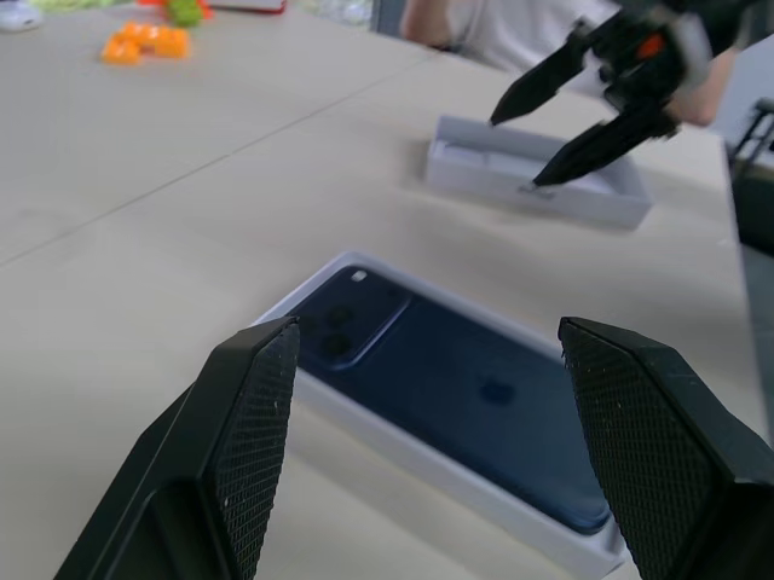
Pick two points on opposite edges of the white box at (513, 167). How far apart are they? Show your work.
True size ≈ 18.1 cm
Edges: (430, 149), (650, 197)
Size in the image = √((650 - 430)² + (197 - 149)²) = 225 px
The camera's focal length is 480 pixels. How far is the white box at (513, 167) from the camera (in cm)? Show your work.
Distance = focal length × true size / size in the image = 480 × 18.1 / 225 = 38.6 cm
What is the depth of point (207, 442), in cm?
6.1
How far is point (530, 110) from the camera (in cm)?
31.5
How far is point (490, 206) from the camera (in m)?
0.363
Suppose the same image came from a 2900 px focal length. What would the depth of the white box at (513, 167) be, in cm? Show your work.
Distance = focal length × true size / size in the image = 2900 × 18.1 / 225 = 233.3 cm
